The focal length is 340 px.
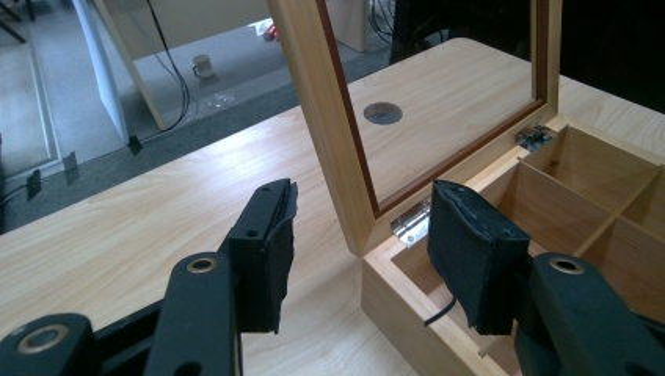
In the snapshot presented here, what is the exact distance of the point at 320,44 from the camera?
16.0 cm

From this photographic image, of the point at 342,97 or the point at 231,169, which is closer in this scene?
the point at 342,97

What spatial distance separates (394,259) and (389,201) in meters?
0.036

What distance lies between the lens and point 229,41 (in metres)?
2.173

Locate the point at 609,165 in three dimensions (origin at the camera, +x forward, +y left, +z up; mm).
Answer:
(271, -223, 18)

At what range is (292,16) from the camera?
0.489 ft

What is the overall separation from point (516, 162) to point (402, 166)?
3.87 inches

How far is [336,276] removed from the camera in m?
0.281

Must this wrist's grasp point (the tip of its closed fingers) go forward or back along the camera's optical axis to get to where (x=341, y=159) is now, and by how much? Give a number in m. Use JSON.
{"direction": "forward", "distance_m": 0.070}

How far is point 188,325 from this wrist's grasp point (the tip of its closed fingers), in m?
0.069

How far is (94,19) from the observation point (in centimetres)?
121.8

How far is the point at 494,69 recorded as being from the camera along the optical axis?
286 mm

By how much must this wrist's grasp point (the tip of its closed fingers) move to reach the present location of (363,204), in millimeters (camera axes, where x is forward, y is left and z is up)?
(87, -8, -2)

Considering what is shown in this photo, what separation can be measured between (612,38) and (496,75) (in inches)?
38.36

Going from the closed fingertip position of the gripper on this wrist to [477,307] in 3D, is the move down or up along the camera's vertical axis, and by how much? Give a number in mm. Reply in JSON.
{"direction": "down", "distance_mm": 20}

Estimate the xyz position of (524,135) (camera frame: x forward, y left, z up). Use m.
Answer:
(0.274, -0.155, 0.043)

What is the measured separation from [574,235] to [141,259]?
35.4 cm

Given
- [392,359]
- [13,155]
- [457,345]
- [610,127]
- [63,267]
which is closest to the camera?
[457,345]

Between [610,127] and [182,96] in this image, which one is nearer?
[610,127]

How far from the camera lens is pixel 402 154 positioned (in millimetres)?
229

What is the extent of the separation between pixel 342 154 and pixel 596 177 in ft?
0.786

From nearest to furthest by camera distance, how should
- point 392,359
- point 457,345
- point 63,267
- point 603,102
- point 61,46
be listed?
1. point 457,345
2. point 392,359
3. point 63,267
4. point 603,102
5. point 61,46

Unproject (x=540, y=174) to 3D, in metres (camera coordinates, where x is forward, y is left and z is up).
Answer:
(0.249, -0.153, 0.010)

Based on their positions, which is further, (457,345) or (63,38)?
(63,38)

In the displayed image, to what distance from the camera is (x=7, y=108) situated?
1722 millimetres

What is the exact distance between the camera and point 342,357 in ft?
0.780

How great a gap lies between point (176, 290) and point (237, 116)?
1624 millimetres
